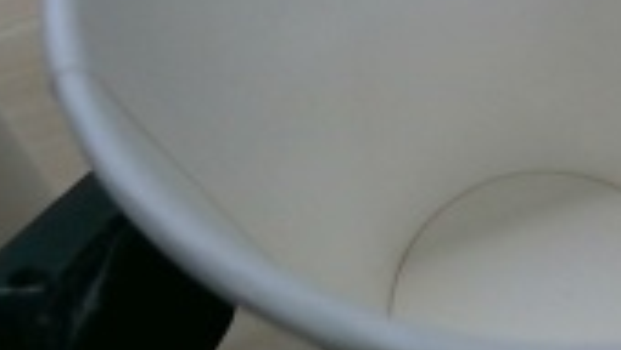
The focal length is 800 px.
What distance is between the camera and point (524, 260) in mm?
161

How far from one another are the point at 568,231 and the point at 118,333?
0.357 ft

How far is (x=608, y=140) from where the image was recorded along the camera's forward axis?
0.153 meters

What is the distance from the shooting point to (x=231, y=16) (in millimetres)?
92

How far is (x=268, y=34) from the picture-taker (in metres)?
0.098

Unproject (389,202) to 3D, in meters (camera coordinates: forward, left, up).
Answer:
(0.154, -0.015, -0.005)

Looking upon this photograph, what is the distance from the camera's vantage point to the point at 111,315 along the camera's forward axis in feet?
0.248

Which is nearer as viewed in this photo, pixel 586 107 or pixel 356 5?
pixel 356 5

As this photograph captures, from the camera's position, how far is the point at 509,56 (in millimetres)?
138

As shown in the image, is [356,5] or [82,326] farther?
[356,5]

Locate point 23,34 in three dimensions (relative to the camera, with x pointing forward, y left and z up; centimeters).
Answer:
(23.4, 7.6, 3.9)

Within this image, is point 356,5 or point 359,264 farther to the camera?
point 359,264

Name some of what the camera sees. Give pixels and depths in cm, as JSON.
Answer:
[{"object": "cup", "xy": [568, 30], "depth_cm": 13.6}]

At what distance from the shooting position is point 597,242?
0.157m

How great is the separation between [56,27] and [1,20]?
18.6 centimetres

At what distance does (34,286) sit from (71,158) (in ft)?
0.462

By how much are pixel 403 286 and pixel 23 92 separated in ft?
0.383

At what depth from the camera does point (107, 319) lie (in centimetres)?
7.5
